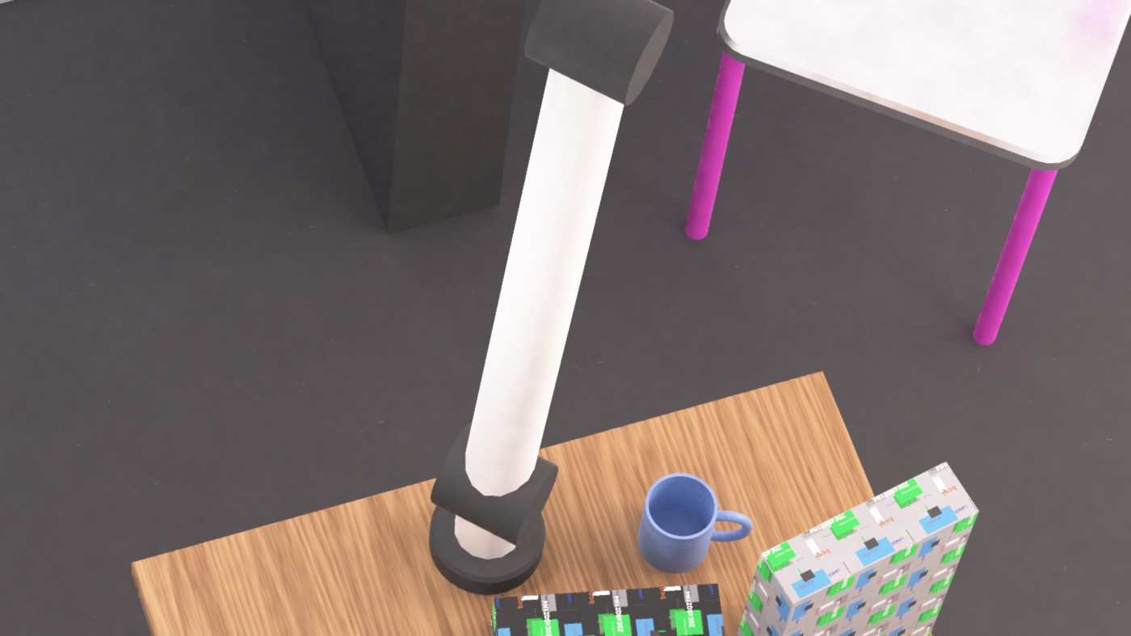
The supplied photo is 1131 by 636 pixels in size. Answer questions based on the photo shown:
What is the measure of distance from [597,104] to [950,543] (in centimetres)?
62.7

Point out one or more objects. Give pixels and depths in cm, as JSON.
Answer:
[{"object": "mug", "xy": [683, 523], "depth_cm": 384.3}]

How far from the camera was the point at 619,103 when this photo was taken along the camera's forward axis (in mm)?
3204

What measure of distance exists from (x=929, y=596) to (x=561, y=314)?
48.8cm

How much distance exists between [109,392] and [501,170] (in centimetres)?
54.9

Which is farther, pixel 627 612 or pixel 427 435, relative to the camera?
pixel 427 435

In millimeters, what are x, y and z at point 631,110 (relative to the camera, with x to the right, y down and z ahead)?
(83, -262, 5127)

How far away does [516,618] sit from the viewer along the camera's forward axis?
12.233 ft

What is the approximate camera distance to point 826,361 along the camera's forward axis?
16.343 feet

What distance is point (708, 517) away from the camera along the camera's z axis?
3.810 metres

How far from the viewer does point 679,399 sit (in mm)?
4940

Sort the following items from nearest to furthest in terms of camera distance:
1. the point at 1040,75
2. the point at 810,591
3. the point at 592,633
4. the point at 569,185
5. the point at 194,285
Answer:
the point at 569,185
the point at 810,591
the point at 592,633
the point at 1040,75
the point at 194,285

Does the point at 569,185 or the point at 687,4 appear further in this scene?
the point at 687,4

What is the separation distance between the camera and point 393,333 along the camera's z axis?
495.2 cm

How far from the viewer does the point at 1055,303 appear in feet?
16.550

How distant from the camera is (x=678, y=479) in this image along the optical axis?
3.789 meters

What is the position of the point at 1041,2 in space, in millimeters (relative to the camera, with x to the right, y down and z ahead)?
(552, -366, 4702)

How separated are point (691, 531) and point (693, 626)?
13.0 centimetres
